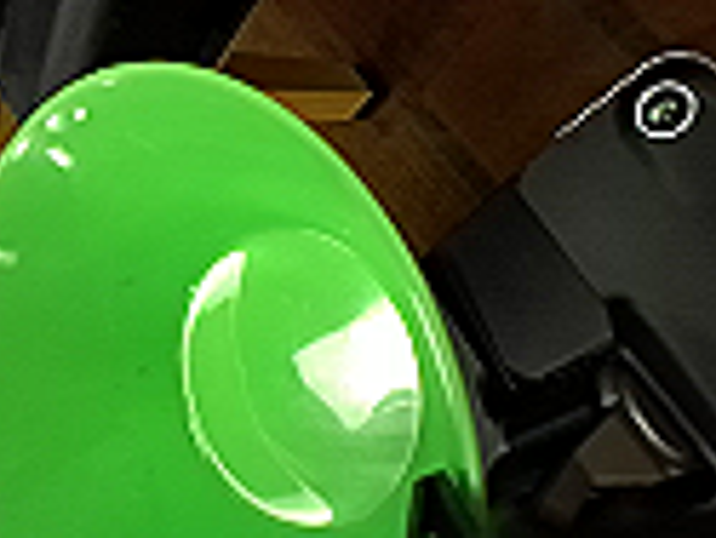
Prompt: Going by depth from the camera, is the spot at pixel column 501, row 174 the nearer one relative to the bright green bowl seen at column 146, row 300? Write 1 for yes and 0 for no.
Response: 0

Prompt: The spot at pixel column 541, row 231 or the spot at pixel column 615, row 54, farther from camera? Answer in a sentence.
Response: My answer is the spot at pixel column 615, row 54.

Prompt: Find the real distance, not the image one, between the bright green bowl seen at column 146, row 300 and the spot at pixel column 501, row 174. Tell me briefly.
Response: Looks like 0.835 meters.

Prompt: I need the actual distance from the spot at pixel column 466, row 414 to the spot at pixel column 363, row 60, not the on-screen one. Answer in a sentence.
Response: I'd say 1.052 meters.

Prompt: Tell me if the spot at pixel column 592, row 151 is beyond 0.3 meters from the camera. Write 1 for yes and 0 for no.
Response: 1

Prompt: Tell me: the spot at pixel column 83, row 60 or the spot at pixel column 363, row 60, which is nearer the camera? Answer in a sentence.
Response: The spot at pixel column 83, row 60 sits closer.

Prompt: Are the camera and the spot at pixel column 466, row 414 less than 0.07 meters apart? Write 1 for yes and 0 for no.
Response: 0

